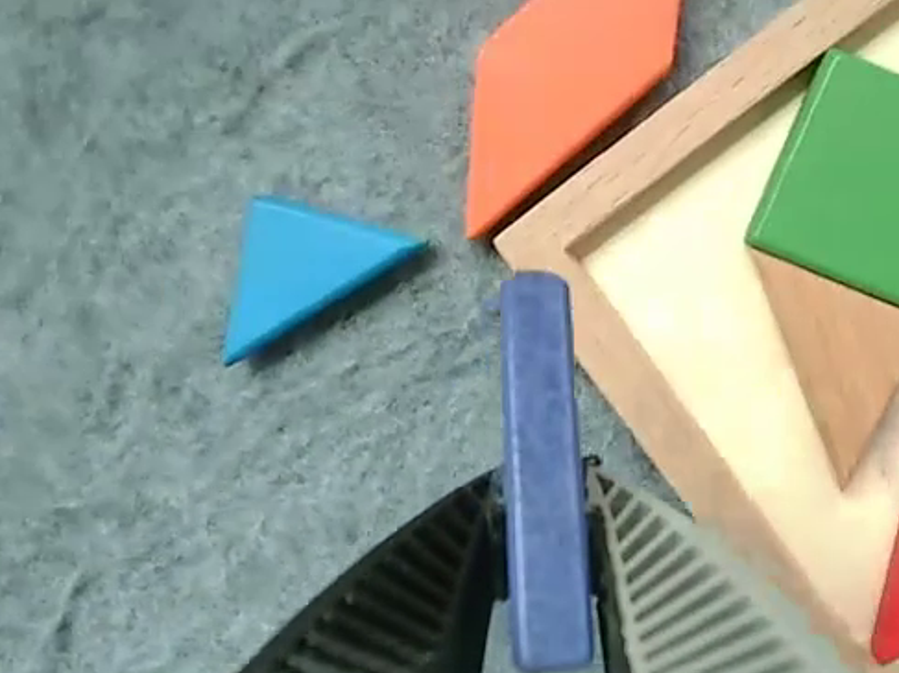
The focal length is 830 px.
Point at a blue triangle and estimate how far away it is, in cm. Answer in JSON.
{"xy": [305, 257], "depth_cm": 16.1}
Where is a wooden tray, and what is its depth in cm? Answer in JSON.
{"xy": [678, 342], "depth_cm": 16.3}
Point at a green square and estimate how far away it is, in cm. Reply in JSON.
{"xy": [888, 170], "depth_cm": 14.5}
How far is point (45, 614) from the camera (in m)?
0.192
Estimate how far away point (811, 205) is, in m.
0.148
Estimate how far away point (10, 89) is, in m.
0.171
